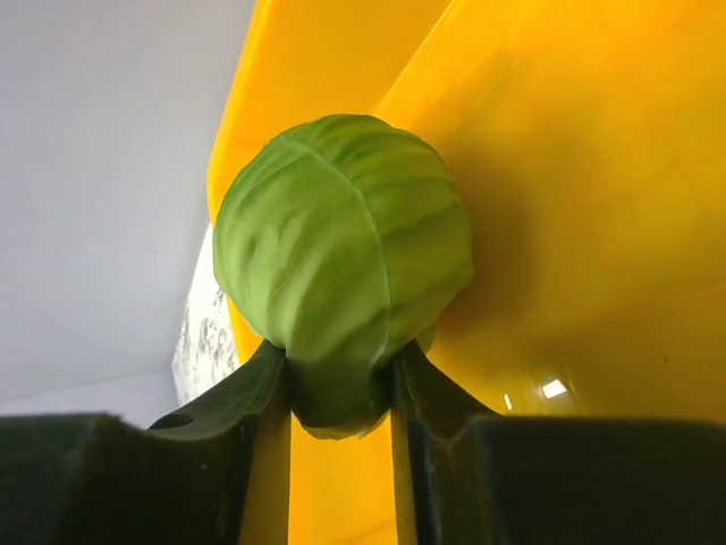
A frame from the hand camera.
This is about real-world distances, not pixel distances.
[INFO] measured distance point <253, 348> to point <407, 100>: 12 cm
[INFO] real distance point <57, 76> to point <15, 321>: 42 cm
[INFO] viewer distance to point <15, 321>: 58 cm
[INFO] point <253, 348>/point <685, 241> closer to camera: point <685, 241>
